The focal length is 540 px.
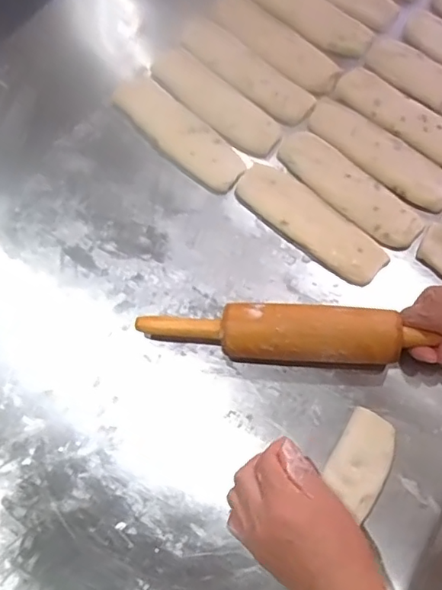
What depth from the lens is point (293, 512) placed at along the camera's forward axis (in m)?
0.39

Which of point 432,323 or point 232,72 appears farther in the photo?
point 232,72

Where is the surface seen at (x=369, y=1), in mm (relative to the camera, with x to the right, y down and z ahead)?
(186, -364, 685)

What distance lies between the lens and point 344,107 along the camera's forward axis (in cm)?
64.1

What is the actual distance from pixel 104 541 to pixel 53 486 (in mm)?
73

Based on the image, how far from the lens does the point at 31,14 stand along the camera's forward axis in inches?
90.16

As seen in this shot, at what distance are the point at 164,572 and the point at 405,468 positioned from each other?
246mm

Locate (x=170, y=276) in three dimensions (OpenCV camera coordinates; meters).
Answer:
(-0.054, -0.020, 0.588)

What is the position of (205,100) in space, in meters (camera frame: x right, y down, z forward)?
(-0.018, -0.230, 0.658)

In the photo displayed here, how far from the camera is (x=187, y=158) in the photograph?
0.62 meters

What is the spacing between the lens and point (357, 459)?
0.49 m

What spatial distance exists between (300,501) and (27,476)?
0.28m

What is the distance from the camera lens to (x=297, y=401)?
536 millimetres

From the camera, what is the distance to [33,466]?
53.5 cm

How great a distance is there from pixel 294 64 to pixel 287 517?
20.51 inches

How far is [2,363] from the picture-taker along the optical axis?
1.891 feet

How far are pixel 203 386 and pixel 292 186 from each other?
24.0 cm

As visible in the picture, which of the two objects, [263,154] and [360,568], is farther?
[263,154]

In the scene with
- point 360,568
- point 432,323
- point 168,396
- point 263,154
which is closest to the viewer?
point 360,568

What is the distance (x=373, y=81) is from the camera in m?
0.65

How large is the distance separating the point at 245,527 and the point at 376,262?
0.30 meters

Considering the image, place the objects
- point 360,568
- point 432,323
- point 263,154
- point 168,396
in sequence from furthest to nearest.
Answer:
point 263,154 → point 168,396 → point 432,323 → point 360,568

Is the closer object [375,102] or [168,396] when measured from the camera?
[168,396]
